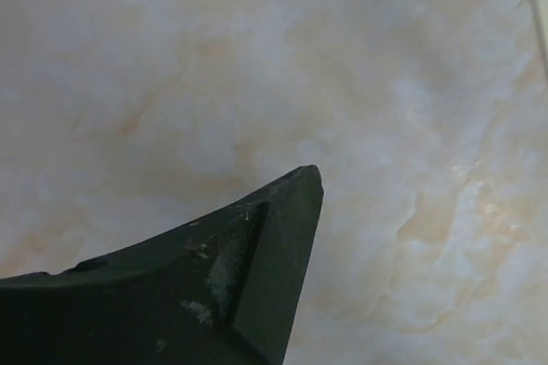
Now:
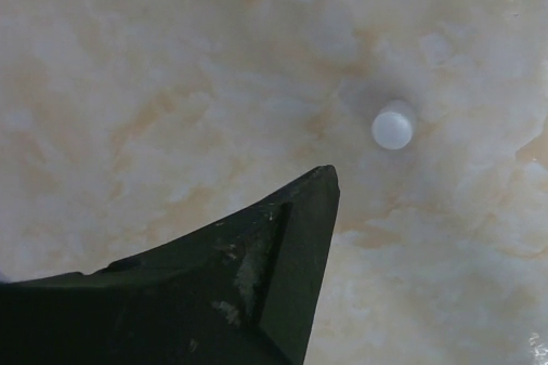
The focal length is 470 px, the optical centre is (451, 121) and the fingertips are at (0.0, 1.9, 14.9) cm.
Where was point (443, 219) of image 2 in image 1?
[340, 310]
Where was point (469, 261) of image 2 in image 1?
[370, 347]
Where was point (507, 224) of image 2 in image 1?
[400, 302]
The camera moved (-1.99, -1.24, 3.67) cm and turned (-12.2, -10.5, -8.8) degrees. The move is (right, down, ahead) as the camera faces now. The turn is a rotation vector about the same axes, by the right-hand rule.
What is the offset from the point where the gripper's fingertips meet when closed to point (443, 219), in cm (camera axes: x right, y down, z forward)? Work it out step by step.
Match in image 1: (340, 310)
Lens distortion: small
Corrected for the turn = (340, 310) rotated by (12.2, 10.5, 8.8) degrees = (414, 187)
Shift in y = 187 - 219 = -32 px
Pixels from centre = 187 - 121 = 66 px
Depth = (focal length · move down - pixels from centre · move ahead) / shift = (470 · (-1.24) - 66 · 3.67) / (-32) = (-582.8 - 242.22) / (-32) = -825.02 / (-32) = 25.8 cm
Right of the camera = (x - centre x) · depth / focal length = (443 - 451) · 25.8 / 470 = -0.4 cm
Down from the camera = (y - centre y) · depth / focal length = (219 - 121) · 25.8 / 470 = 5.4 cm
From the fingertips = (right, down, depth) - fingertips = (-0.4, 5.4, 25.8) - (0.0, 1.9, 14.9) = (-0.4, 3.5, 10.9) cm
Between the fingers? no
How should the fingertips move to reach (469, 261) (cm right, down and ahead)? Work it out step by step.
Match in image 1: (370, 347)
Lens distortion: small
Corrected for the turn = (370, 347) rotated by (12.2, 10.5, 8.8) degrees = (436, 224)
Shift in y = 224 - 261 = -37 px
Pixels from centre = 224 - 121 = 103 px
Depth = (focal length · move down - pixels from centre · move ahead) / shift = (470 · (-1.24) - 103 · 3.67) / (-37) = (-582.8 - 378.01) / (-37) = -960.81 / (-37) = 26.0 cm
Right of the camera = (x - centre x) · depth / focal length = (469 - 451) · 26.0 / 470 = 1.0 cm
Down from the camera = (y - centre y) · depth / focal length = (261 - 121) · 26.0 / 470 = 7.7 cm
From the fingertips = (right, down, depth) - fingertips = (1.0, 7.7, 26.0) - (0.0, 1.9, 14.9) = (1.0, 5.8, 11.1) cm
Between the fingers? no
